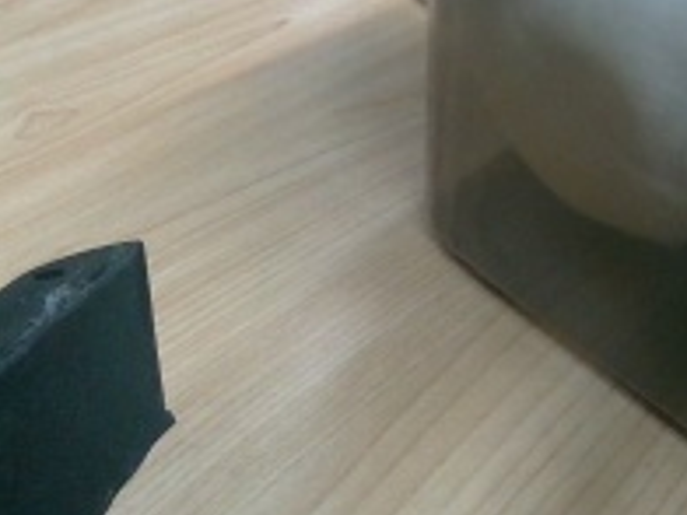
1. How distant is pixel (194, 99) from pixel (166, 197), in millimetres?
roughly 50 mm
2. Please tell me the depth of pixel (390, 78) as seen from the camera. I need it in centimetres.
Close to 29.2 cm.
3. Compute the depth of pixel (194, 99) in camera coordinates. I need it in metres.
Roughly 0.279 m from the viewpoint.
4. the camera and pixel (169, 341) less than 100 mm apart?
No.
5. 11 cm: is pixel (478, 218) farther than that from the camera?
Yes.
